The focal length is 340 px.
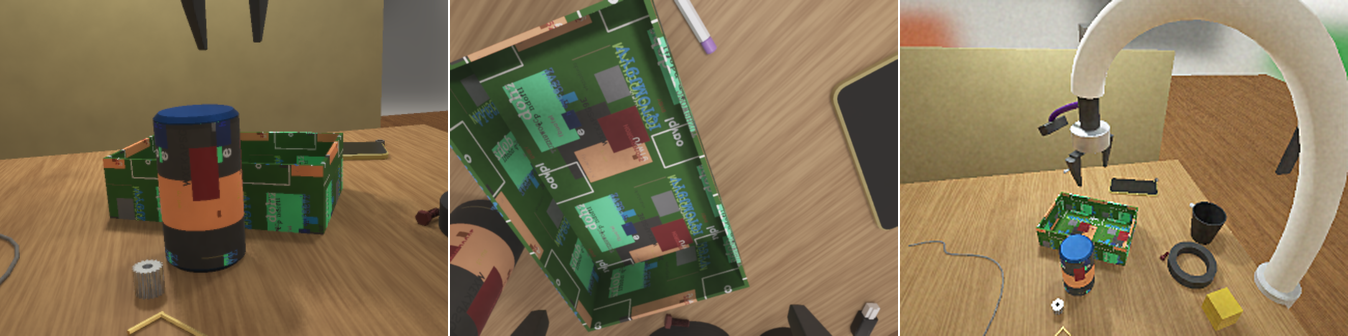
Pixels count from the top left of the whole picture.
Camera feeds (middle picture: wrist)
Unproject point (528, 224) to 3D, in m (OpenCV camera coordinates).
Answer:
(-0.103, 0.040, 0.239)

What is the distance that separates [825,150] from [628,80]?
0.554 ft

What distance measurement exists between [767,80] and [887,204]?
0.16m

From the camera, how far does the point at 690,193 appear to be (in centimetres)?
28.9

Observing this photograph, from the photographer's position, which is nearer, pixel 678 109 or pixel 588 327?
pixel 678 109

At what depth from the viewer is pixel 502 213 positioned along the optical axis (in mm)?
219

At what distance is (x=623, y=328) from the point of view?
0.37 m

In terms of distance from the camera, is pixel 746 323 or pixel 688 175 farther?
pixel 746 323

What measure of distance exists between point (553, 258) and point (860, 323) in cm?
33.0

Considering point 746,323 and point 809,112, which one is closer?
point 809,112

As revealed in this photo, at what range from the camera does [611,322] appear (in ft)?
0.90

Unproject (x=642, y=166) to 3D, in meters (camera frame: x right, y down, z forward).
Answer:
(-0.026, -0.002, 0.275)

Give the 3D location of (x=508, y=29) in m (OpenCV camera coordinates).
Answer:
(-0.110, -0.092, 0.226)

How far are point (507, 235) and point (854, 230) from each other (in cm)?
30.7

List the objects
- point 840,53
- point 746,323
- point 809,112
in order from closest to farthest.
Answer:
point 840,53 → point 809,112 → point 746,323

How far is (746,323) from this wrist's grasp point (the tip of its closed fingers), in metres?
0.29

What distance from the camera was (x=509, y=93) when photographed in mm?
243

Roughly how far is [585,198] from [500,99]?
3.94 inches

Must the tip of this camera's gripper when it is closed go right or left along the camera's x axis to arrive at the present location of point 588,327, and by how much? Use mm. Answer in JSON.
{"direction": "left", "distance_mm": 68}

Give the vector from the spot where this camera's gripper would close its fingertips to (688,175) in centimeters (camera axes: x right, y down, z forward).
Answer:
(1.4, -4.8, 15.5)

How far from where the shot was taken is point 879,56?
0.24 meters

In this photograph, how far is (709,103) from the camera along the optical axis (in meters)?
0.26

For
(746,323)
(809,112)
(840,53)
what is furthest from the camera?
(746,323)

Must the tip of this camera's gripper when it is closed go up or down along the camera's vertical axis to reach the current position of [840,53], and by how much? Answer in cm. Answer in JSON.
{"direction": "up", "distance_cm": 13.6}

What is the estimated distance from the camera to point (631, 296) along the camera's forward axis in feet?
0.95

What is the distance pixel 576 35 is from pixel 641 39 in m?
0.04

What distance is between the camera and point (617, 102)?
0.818 feet
